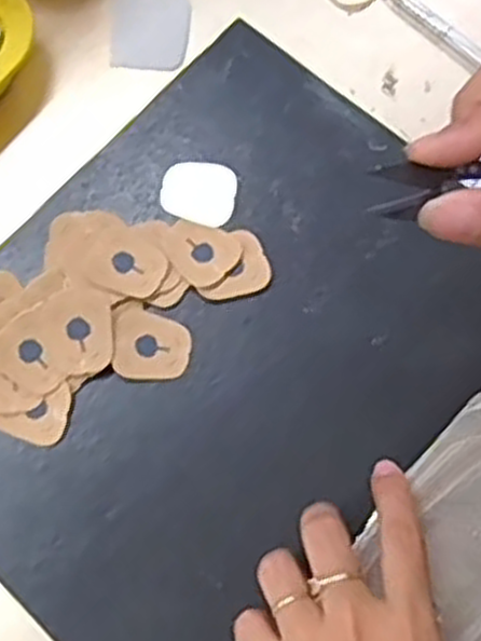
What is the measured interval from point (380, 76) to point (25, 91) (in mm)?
206

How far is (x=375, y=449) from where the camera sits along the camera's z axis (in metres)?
0.42

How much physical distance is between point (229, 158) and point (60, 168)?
104 millimetres

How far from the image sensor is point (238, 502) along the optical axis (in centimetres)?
41.9

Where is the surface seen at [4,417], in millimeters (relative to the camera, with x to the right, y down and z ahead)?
(-116, 48, 424)

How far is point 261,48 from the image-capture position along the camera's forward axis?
1.565 feet

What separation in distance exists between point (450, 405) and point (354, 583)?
0.11 meters

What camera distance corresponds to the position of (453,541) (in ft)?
1.29

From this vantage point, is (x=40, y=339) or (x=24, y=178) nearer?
(x=40, y=339)

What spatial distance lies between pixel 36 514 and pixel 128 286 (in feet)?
0.39

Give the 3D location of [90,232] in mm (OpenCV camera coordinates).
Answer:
(-77, -45, 438)

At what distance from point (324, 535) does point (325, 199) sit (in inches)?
7.05

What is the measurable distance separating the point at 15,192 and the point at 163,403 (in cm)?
15.9

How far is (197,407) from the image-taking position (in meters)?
0.43

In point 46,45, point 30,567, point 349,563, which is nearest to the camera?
point 349,563

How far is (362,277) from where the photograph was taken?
44.7 cm

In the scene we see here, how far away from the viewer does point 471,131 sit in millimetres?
271

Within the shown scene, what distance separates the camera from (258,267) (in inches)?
17.52

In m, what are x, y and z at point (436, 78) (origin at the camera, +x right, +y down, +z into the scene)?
(0.112, -0.139, 0.498)

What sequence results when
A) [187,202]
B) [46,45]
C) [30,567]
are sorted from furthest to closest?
[46,45]
[187,202]
[30,567]

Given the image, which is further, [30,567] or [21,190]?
[21,190]

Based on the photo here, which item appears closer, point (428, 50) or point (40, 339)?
point (40, 339)

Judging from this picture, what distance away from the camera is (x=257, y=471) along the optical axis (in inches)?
16.63
